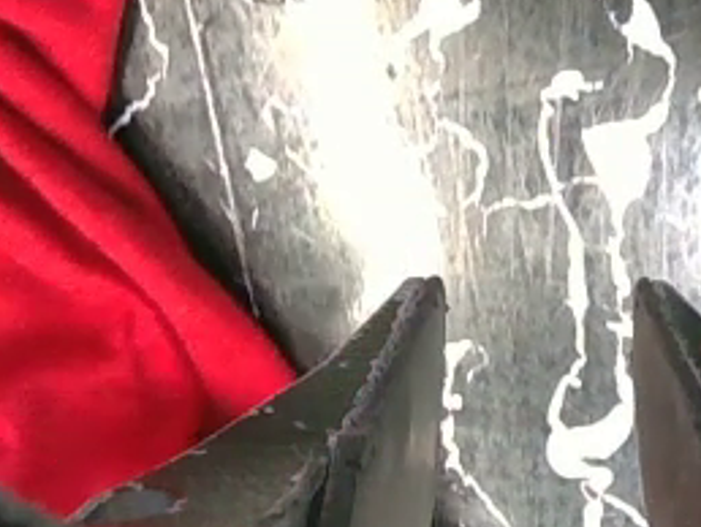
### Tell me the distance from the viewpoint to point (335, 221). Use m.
approximately 0.246 m

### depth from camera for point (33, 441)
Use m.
approximately 0.267 m

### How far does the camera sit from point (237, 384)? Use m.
approximately 0.260 m

